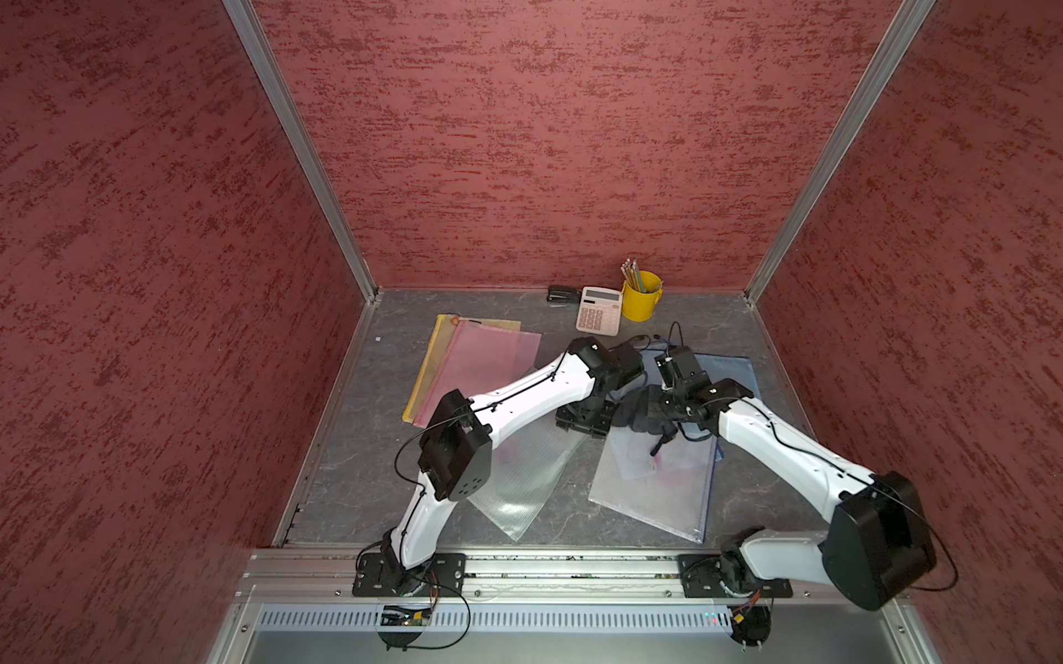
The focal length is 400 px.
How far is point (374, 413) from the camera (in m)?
0.971
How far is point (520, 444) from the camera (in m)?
0.912
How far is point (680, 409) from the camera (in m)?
0.682
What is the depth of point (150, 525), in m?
0.572
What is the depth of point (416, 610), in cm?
72.8
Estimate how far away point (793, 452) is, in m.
0.492
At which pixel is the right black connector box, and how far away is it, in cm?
(755, 623), 72.5 cm
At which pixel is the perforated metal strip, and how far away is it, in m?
(338, 619), 0.715 m
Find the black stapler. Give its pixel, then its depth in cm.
(557, 295), 120.4 cm
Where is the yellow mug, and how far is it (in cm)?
(638, 305), 112.3 cm
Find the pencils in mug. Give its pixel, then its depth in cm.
(630, 270), 105.6 cm
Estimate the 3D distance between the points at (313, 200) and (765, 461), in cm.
108.5
